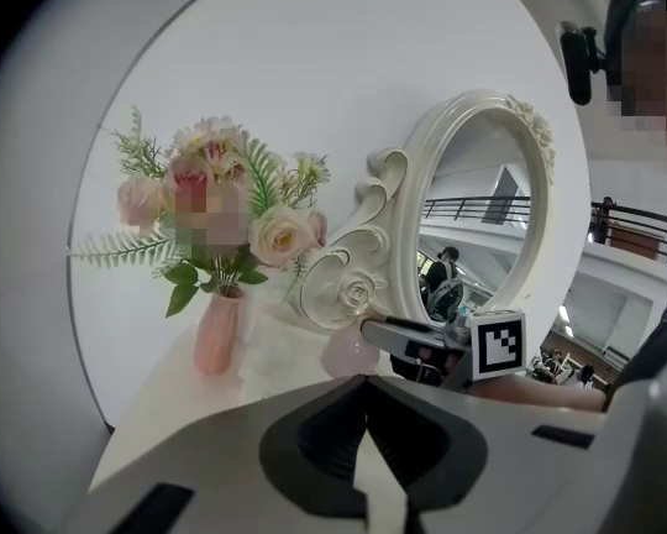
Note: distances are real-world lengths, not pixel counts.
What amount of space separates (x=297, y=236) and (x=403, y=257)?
0.211m

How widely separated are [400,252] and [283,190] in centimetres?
19.4

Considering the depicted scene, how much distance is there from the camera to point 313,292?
0.278 m

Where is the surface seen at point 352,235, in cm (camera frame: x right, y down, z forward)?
(2.8, -4.7, 27.5)

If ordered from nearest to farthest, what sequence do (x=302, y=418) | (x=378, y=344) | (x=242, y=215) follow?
1. (x=302, y=418)
2. (x=242, y=215)
3. (x=378, y=344)

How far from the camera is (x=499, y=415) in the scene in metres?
0.042

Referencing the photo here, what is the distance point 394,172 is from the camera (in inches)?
10.07

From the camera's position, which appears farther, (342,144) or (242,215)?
(342,144)

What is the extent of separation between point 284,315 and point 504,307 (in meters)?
0.567

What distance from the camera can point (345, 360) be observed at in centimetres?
22.6

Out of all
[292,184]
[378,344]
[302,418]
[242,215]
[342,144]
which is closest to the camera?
[302,418]

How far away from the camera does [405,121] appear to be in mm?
256

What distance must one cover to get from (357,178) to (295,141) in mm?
105

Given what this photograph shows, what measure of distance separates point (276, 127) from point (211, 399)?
15.20 inches

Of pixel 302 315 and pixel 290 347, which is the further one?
pixel 302 315

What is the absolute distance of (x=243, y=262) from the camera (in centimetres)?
17.9

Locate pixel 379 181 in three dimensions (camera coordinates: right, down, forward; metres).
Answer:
(0.065, -0.128, 0.259)

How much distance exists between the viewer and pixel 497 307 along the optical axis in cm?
40.4

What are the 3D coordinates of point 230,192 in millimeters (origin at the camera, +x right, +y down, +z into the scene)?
(-62, -45, 105)

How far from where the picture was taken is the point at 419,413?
55mm

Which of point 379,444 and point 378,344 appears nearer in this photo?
point 379,444

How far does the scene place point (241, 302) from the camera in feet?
0.766

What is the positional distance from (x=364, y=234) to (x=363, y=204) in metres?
0.045
